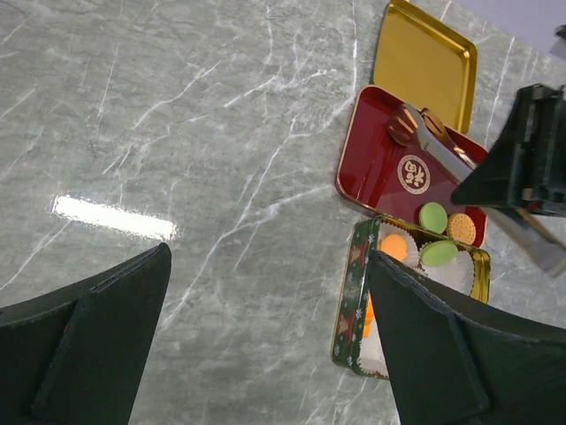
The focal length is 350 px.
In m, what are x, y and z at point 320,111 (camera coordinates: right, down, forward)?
(0.050, -0.132, 0.442)

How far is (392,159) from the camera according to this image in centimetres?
46.5

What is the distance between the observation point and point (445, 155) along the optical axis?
0.377 meters

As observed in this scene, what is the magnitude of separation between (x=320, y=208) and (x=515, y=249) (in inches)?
13.09

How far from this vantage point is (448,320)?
3.03 inches

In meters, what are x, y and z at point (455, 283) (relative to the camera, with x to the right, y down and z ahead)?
(0.229, 0.091, 0.452)

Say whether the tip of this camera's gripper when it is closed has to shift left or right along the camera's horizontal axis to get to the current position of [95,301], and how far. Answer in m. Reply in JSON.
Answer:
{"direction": "left", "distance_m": 0.043}

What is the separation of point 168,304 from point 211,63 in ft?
0.895

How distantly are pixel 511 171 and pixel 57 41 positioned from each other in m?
0.443

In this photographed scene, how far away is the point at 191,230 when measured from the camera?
14.12 inches

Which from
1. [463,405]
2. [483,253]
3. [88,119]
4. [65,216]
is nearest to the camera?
[463,405]

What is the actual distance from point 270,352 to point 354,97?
1.108 ft

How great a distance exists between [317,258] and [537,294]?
375 mm

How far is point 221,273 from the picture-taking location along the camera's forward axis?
1.186ft

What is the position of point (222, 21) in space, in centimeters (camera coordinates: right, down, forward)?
(-7.2, -23.4, 41.6)

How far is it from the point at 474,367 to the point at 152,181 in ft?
1.114

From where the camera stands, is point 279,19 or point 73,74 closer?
point 73,74

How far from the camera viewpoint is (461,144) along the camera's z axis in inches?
19.81

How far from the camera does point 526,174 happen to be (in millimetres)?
283

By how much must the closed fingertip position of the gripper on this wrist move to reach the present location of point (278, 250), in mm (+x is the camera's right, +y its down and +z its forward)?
(2, 22, 239)

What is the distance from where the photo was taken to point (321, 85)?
45.0 cm

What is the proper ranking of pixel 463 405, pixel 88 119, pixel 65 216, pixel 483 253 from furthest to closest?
pixel 483 253 → pixel 88 119 → pixel 65 216 → pixel 463 405

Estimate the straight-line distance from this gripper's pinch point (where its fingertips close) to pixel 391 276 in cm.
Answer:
5.4

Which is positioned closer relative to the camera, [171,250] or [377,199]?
[171,250]

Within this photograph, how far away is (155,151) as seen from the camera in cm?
36.0

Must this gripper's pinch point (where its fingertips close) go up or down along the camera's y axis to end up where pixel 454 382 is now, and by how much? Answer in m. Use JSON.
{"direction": "down", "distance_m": 0.019}
